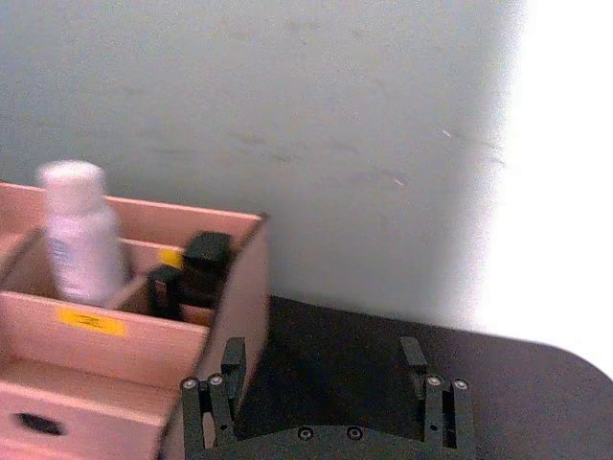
measured depth of the spot at pixel (588, 388):
34.3 centimeters
more remote of the white bottle at (81, 235) and the spot at pixel (463, 41):
the spot at pixel (463, 41)
depth difference (the spot at pixel (361, 80) farther than the spot at pixel (413, 373)):
20.0 centimeters
depth at the spot at pixel (608, 141):
32.7 centimeters
the spot at pixel (170, 200) distance to camera:
43.7 centimeters
the spot at pixel (127, 57) range from camera:
37.3 centimeters
the white bottle at (81, 235) ↔ the spot at pixel (127, 57) distance:
21.9 centimeters
the spot at pixel (413, 373) / the spot at pixel (608, 141) distance:
31.9 centimeters
